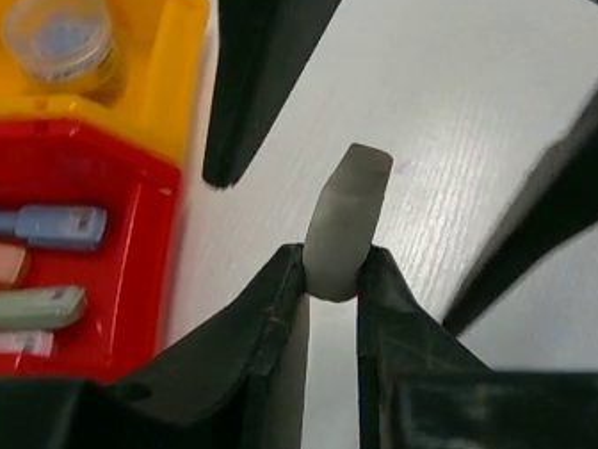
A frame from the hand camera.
Q1. How much distance lies between the grey round roll at pixel [59, 38] and the point at [45, 294], point to point? Give it in mm.
A1. about 143 mm

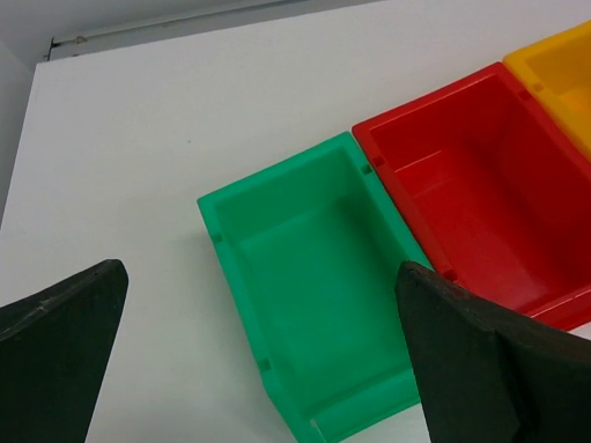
Q2. How much distance lies between the green bin at pixel [238, 272] and the red bin at pixel [481, 179], point to point? Give it in mm.
A2. about 213 mm

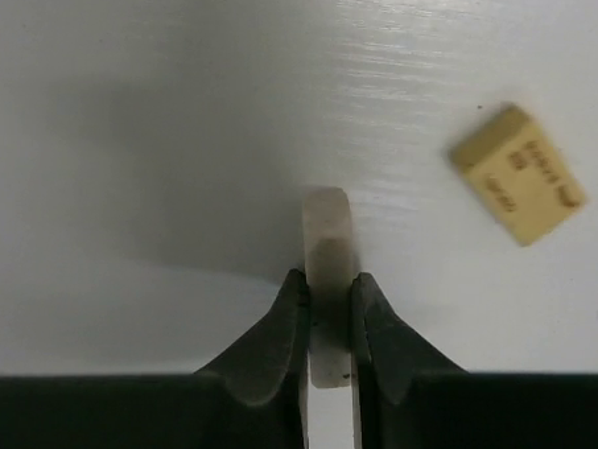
Q3. How much distance lies between the point at [56, 44] and the tan block at pixel [516, 174], point to point? Give it in mm.
A3. about 110 mm

